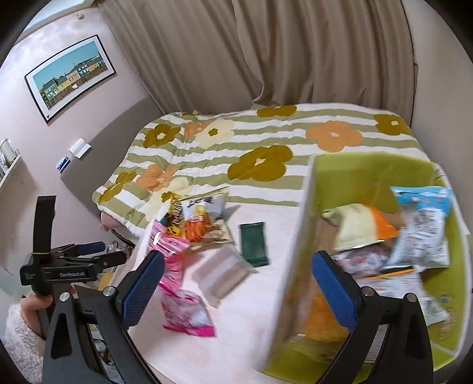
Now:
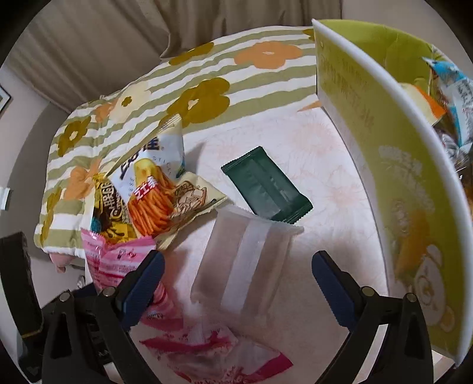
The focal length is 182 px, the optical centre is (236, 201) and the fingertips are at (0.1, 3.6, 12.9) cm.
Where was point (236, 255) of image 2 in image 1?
[218, 265]
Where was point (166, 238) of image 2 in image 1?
[196, 245]
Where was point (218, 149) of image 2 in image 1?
[242, 214]
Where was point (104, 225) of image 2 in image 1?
[168, 223]
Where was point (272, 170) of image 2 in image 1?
[260, 237]
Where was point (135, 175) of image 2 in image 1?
[194, 210]
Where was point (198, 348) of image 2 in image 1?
[179, 297]
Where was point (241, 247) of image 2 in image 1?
[222, 263]
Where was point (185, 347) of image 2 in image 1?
[174, 294]
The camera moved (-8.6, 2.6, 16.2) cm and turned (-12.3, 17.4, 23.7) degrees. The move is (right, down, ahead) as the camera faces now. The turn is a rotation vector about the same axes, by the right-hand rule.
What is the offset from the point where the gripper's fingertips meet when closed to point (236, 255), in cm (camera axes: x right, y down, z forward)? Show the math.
In image 1: (218, 265)
Lens distortion: small
Without the rotation = (218, 265) rotated by (12.3, -17.4, -23.7) degrees = (183, 240)
Shift in x = 183 − 236 = -53 px
Pixels from centre = 183 − 236 = -53 px
Depth = (focal length × move right − pixels from centre × move ahead) ÷ shift = (182 × (-8.6) − (-53) × 16.2) ÷ (-53) = (-1565.2 − (-858.6)) ÷ (-53) = -706.6 ÷ (-53) = 13.3 cm
Right of the camera = (x − centre x) × depth ÷ focal length = (236 − 236) × 13.3 ÷ 182 = 0.0 cm
Down from the camera = (y − centre y) × depth ÷ focal length = (255 − 201) × 13.3 ÷ 182 = 3.9 cm
Offset = (right, down, depth) − fingertips = (0.0, 3.9, 13.3) − (0.1, 3.6, 12.9) = (-0.1, 0.3, 0.4) cm
Between the fingers? yes
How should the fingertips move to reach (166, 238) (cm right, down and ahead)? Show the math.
In image 1: (196, 245)
Lens distortion: too large to triangulate
Depth ≈ 17.8 cm
Right of the camera ≈ -7.3 cm
Down from the camera ≈ 3.9 cm
Offset = (right, down, depth) − fingertips = (-7.3, 3.9, 17.8) − (0.1, 3.6, 12.9) = (-7.4, 0.3, 4.9) cm
Between the fingers? no
